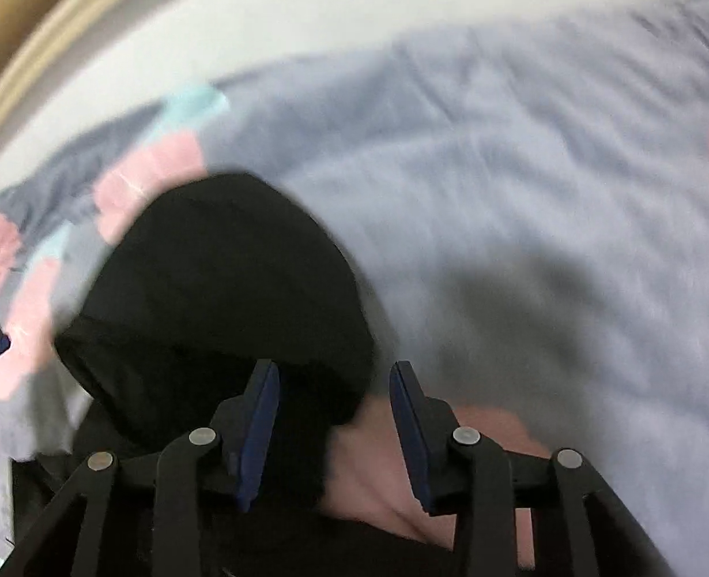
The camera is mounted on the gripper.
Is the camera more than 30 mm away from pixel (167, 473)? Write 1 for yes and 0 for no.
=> 1
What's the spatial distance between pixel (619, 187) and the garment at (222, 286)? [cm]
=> ~29.0 cm
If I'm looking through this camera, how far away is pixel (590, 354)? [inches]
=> It's about 6.7 in away.
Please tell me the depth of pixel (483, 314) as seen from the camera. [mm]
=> I'd estimate 204 mm.
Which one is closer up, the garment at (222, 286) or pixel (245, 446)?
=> I'd say pixel (245, 446).
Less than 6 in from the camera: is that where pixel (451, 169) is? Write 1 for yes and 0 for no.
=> 0
